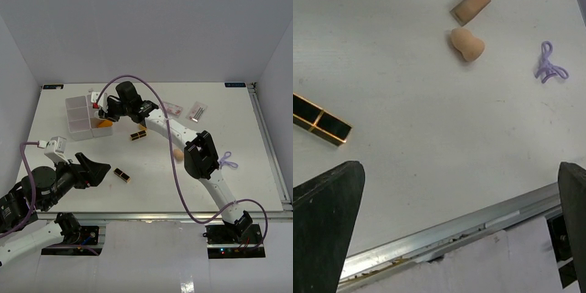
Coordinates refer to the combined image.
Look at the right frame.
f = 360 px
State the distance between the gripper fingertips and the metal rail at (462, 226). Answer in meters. 0.36 meters from the fingertips.
